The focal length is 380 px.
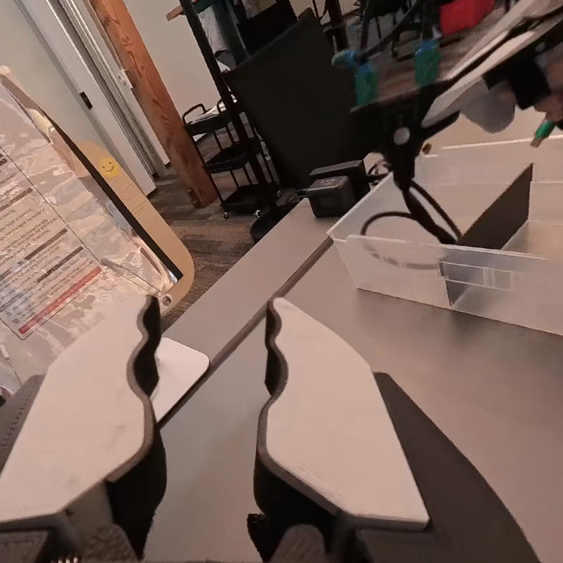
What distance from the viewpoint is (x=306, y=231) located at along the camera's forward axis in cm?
78.3

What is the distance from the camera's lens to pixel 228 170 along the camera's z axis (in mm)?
2627

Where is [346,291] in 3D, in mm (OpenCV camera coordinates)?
(89, 21, 594)

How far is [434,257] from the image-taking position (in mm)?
452

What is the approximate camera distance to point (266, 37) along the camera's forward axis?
2.932 meters

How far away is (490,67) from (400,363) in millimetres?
281

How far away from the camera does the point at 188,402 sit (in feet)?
1.658

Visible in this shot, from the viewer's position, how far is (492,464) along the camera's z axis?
1.114 feet

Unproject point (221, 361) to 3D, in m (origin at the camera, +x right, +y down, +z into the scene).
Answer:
(-0.095, 0.125, 0.566)

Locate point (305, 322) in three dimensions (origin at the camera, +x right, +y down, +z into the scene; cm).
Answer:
(0.6, 1.3, 11.7)

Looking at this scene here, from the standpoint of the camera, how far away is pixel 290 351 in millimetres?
101

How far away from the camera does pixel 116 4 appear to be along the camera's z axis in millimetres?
2616

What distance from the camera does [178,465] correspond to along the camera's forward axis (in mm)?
426
